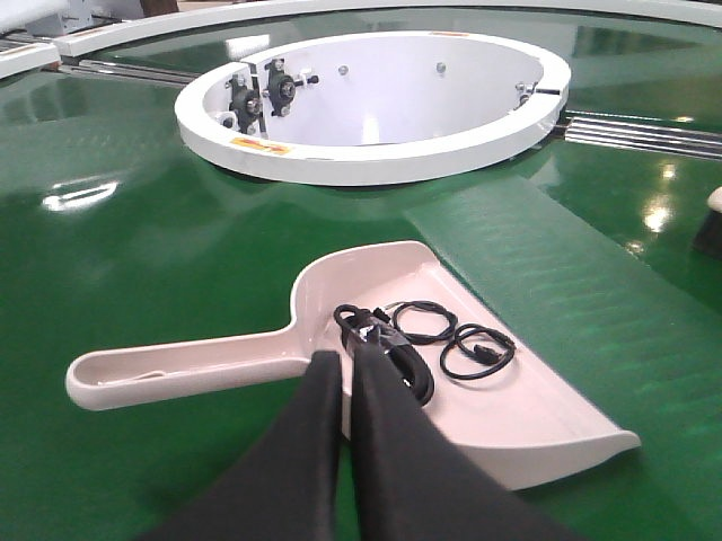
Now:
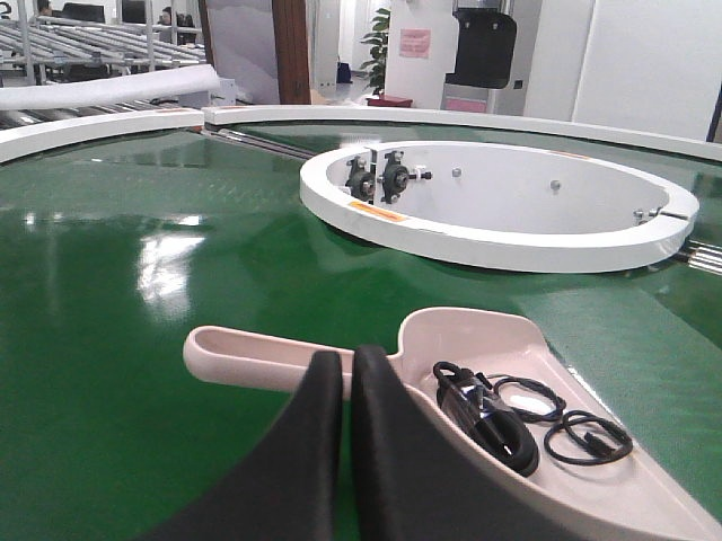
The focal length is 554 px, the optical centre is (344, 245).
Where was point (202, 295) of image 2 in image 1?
[95, 281]
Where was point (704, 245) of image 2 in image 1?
[579, 113]
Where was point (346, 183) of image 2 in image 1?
[230, 106]
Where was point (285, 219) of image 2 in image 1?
[169, 166]
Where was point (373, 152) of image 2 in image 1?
[252, 66]
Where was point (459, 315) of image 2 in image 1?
[351, 255]
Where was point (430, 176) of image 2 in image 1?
[317, 79]
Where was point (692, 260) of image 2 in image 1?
[567, 133]
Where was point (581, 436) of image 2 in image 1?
[471, 349]
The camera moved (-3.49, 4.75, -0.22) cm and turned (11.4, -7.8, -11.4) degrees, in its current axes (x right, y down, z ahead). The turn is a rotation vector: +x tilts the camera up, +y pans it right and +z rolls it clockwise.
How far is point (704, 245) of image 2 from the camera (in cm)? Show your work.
In image 1: (579, 113)
Lens distortion: small
Without the rotation = (579, 113) rotated by (-11.4, 7.8, 11.4) degrees = (680, 279)
Shift in y = 279 − 245 = 34 px
Pixels from centre = 279 − 245 = 34 px
Depth = (focal length × move down − pixels from centre × move ahead) / shift = (554 × 4.75 − 34 × (-0.22)) / 34 = (2631.5 − (-7.48)) / 34 = 2638.98 / 34 = 77.6 cm
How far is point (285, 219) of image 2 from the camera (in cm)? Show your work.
In image 1: (169, 166)
Lens distortion: small
Without the rotation = (169, 166) rotated by (-11.4, 7.8, 11.4) degrees = (258, 253)
Shift in y = 253 − 219 = 34 px
Pixels from centre = 253 − 245 = 8 px
Depth = (focal length × move down − pixels from centre × move ahead) / shift = (554 × 4.75 − 8 × (-0.22)) / 34 = (2631.5 − (-1.76)) / 34 = 2633.26 / 34 = 77.4 cm
